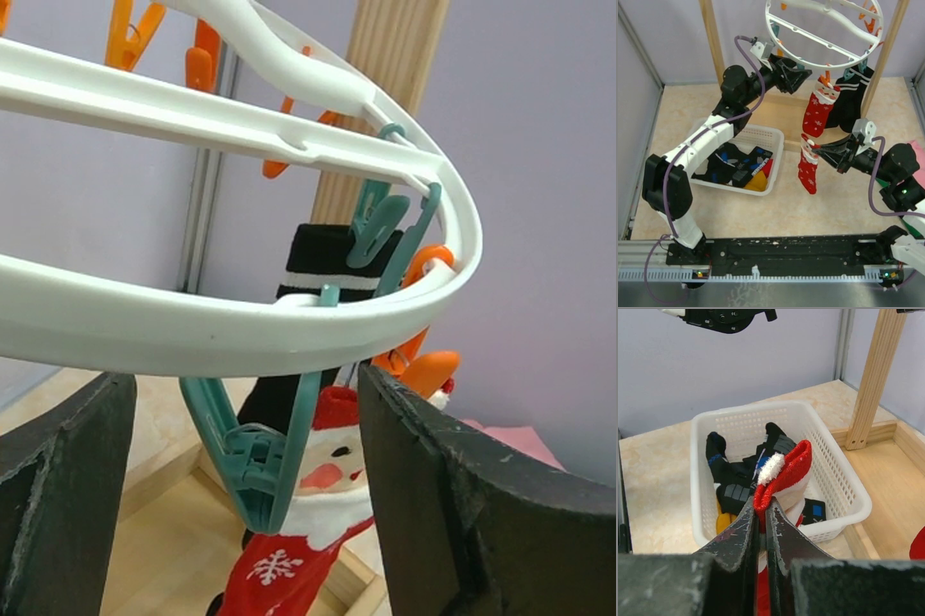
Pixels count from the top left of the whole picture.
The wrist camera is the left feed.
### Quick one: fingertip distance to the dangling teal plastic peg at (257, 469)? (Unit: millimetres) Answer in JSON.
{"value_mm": 23}

